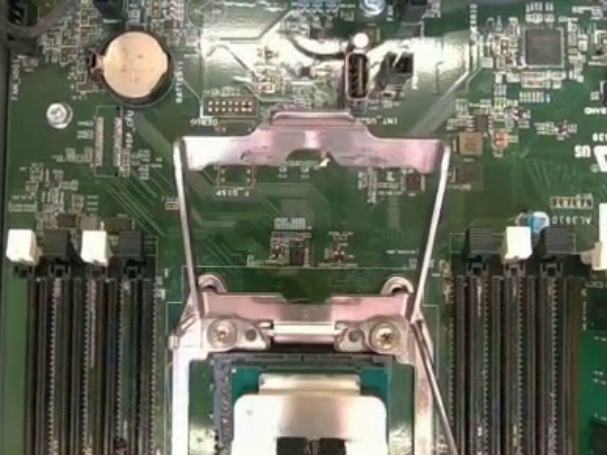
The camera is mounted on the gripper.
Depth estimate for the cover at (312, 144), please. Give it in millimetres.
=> About 177 millimetres.
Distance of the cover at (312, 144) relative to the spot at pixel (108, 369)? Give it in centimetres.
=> About 8.8 centimetres.
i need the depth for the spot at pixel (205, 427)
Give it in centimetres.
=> About 17.9 centimetres.
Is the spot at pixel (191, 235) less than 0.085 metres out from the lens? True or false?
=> False.
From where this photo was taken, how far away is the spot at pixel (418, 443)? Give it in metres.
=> About 0.180 metres.
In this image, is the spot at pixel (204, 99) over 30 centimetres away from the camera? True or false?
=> False.
